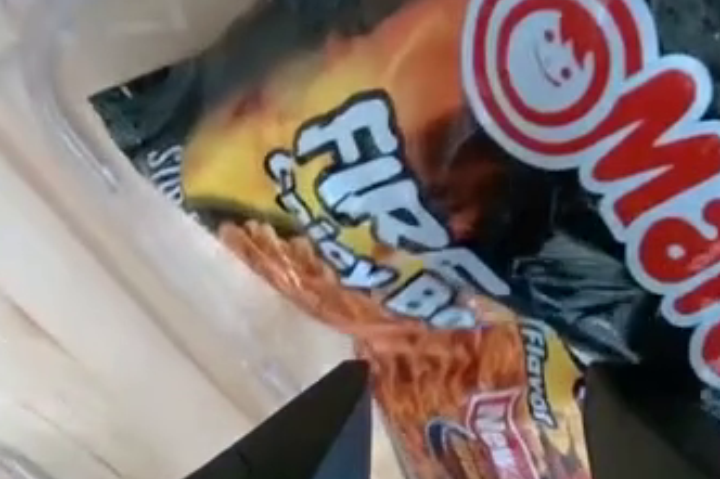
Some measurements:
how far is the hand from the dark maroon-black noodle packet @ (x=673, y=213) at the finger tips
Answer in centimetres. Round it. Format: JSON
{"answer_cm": 4}
